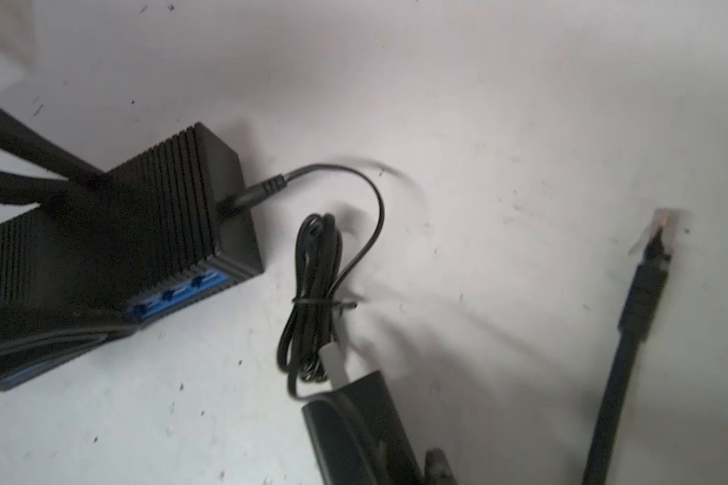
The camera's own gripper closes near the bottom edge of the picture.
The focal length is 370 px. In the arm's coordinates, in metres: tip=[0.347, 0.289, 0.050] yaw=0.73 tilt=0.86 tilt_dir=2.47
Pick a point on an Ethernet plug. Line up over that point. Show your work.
Ethernet plug: at (657, 235)
Spot straight below the gripper: (408, 462)
Error right in the picture ~ 0.086 m
Error up in the picture ~ 0.066 m
Picture right, in the arm's axes = (cos(yaw), sin(yaw)) = (cos(0.73), sin(0.73)) = (0.745, 0.667)
Picture up, in the arm's axes = (-sin(yaw), cos(yaw)) = (-0.667, 0.745)
Move = error right * picture right + error up * picture up = 0.086 * (0.745, 0.667) + 0.066 * (-0.667, 0.745) = (0.020, 0.107) m
New position = tip + move = (0.347, 0.289) + (0.020, 0.107) = (0.367, 0.396) m
Distance to move = sqrt(0.020**2 + 0.107**2) = 0.109 m
Lined up before the move (within 0.02 m)? 0.109 >= 0.02, so no
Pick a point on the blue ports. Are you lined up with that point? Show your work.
Blue ports: at (181, 290)
Spot straight below the gripper: (408, 462)
Error right in the picture ~ -0.102 m
Error up in the picture ~ 0.059 m
Picture right, in the arm's axes = (cos(yaw), sin(yaw)) = (cos(0.73), sin(0.73)) = (0.745, 0.667)
Picture up, in the arm's axes = (-sin(yaw), cos(yaw)) = (-0.667, 0.745)
Move = error right * picture right + error up * picture up = -0.102 * (0.745, 0.667) + 0.059 * (-0.667, 0.745) = (-0.115, -0.024) m
New position = tip + move = (0.347, 0.289) + (-0.115, -0.024) = (0.232, 0.265) m
Distance to move = sqrt((-0.115)**2 + (-0.024)**2) = 0.117 m
Lined up (within 0.02 m)? 0.117 >= 0.02, so no
